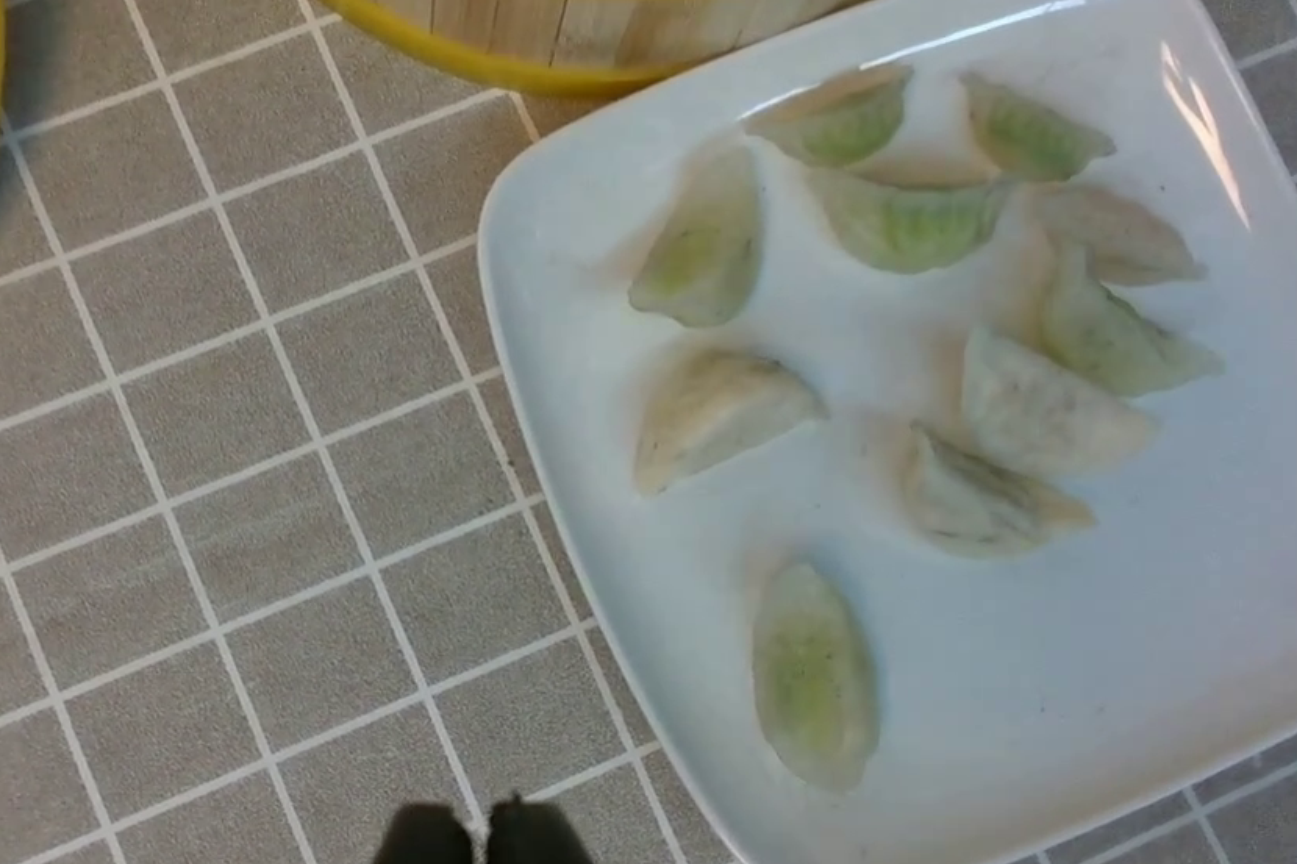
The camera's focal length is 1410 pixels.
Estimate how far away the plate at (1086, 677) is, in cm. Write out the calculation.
Real size ≈ 23.8 cm
Opposite edges: (788, 35), (1138, 806)
Size in pixels = sqrt((1138 - 788)^2 + (806 - 35)^2) = 847 px
Depth = focal length * real size / size in pixels = 1410 * 23.8 / 847 = 39.6 cm
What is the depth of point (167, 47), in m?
0.417
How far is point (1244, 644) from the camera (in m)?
0.406
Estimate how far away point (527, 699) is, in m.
0.395
